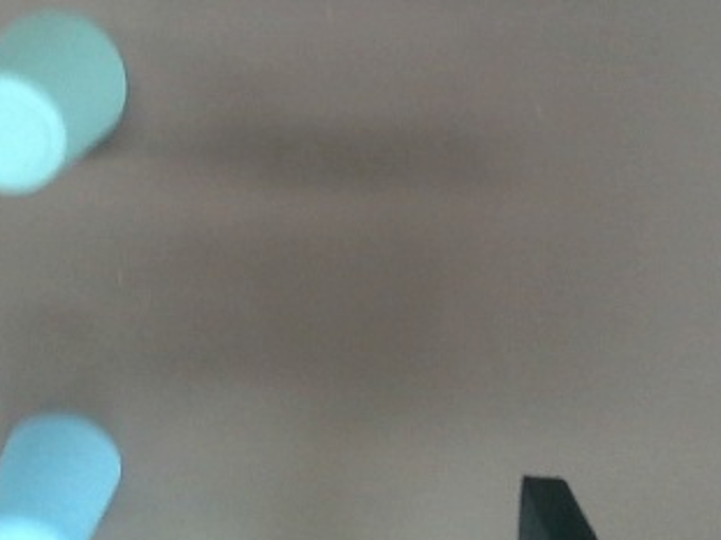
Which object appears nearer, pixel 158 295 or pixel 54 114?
pixel 54 114

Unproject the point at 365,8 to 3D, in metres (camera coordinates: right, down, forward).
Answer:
(0.002, -0.133, 0.445)

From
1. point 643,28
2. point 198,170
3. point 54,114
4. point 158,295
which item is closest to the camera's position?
point 54,114

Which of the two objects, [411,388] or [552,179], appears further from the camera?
[411,388]

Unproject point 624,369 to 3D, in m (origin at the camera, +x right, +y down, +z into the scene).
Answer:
(0.158, 0.058, 0.554)

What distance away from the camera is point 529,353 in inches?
21.56

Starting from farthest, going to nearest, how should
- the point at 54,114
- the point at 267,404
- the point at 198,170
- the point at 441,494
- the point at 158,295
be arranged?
the point at 441,494 > the point at 267,404 > the point at 158,295 > the point at 198,170 > the point at 54,114

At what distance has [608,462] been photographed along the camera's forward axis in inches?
23.13

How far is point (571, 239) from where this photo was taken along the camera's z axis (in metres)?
0.511

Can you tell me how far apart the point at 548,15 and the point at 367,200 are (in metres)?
0.138

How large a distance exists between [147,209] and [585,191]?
0.797ft

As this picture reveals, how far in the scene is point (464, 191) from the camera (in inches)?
19.49

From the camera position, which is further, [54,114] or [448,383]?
[448,383]

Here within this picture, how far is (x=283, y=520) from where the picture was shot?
60.8 cm

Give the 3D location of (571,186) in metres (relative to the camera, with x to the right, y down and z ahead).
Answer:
(0.115, -0.047, 0.495)

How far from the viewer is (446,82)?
1.525 feet

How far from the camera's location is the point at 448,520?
610 millimetres

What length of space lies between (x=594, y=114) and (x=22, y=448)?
0.385 meters

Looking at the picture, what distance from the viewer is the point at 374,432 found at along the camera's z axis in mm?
574

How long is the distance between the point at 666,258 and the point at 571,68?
129mm

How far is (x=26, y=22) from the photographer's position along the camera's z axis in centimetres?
43.9

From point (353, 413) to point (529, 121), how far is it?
212 mm

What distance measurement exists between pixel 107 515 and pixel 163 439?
0.249ft
